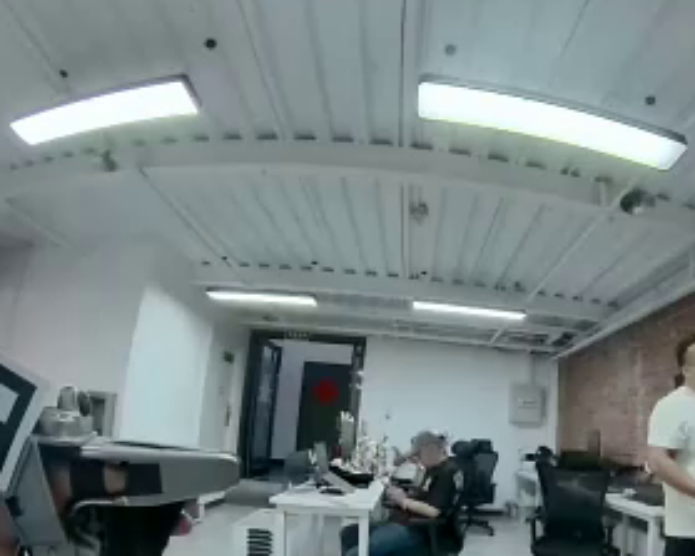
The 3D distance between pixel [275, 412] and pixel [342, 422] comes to 2.29 m.
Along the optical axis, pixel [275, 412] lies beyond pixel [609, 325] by 2.05 m.
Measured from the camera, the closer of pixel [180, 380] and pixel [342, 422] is pixel [342, 422].
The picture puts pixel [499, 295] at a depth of 3.80 m.
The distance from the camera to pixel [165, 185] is 3.15 m.
